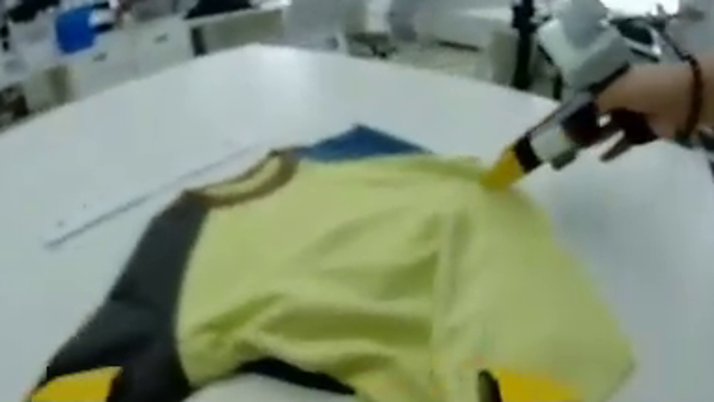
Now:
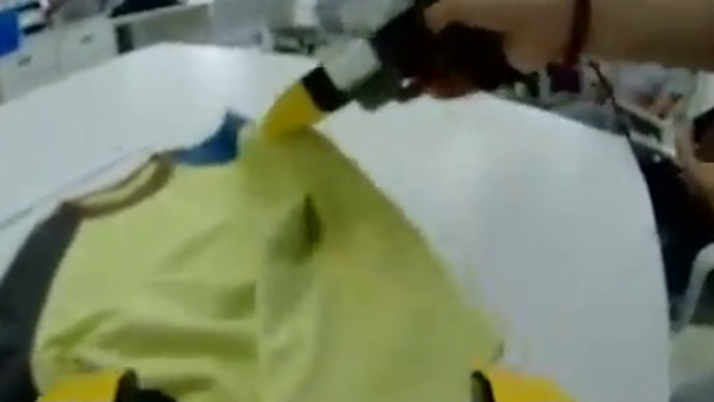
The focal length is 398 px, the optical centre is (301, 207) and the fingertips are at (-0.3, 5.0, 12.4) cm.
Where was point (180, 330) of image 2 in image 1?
[352, 313]
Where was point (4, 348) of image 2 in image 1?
[139, 333]
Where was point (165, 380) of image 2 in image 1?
[334, 362]
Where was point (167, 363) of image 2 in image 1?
[337, 345]
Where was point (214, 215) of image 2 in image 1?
[352, 209]
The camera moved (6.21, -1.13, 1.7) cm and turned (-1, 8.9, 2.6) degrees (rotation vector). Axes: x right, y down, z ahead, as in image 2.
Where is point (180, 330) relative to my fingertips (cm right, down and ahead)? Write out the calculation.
Same point in image 1: (352, 313)
Lens distortion: too large to triangulate
Depth by eye ≈ 19.7 cm
Right of the camera ≈ -6.4 cm
Down from the camera ≈ 6.5 cm
Offset = (right, down, depth) - fingertips = (-6.4, 6.5, 19.7) - (-0.3, 5.0, 12.4) = (-6.1, 1.5, 7.3) cm
Would the fingertips close on that exact spot? no
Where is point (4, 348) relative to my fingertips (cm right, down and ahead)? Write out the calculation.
Same point in image 1: (139, 333)
Lens distortion: too large to triangulate
Depth by eye ≈ 19.3 cm
Right of the camera ≈ -19.3 cm
Down from the camera ≈ 9.2 cm
Offset = (right, down, depth) - fingertips = (-19.3, 9.2, 19.3) - (-0.3, 5.0, 12.4) = (-19.0, 4.2, 6.9) cm
Would the fingertips close on that exact spot? no
